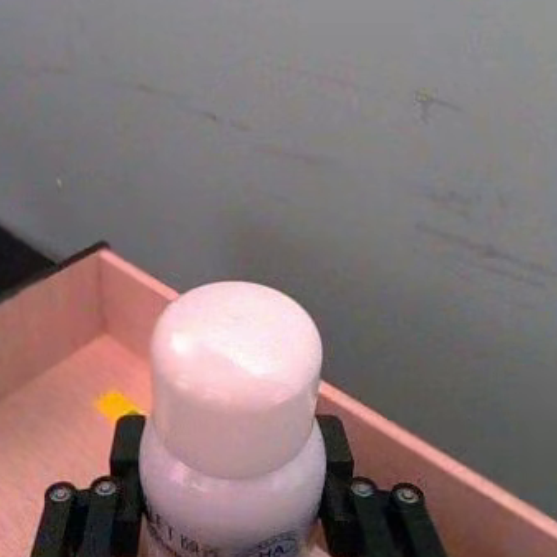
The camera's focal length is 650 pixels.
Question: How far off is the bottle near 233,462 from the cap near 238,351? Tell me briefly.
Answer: They're about 2.2 cm apart.

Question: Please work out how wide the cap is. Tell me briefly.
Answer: The cap: about 3.2 cm.

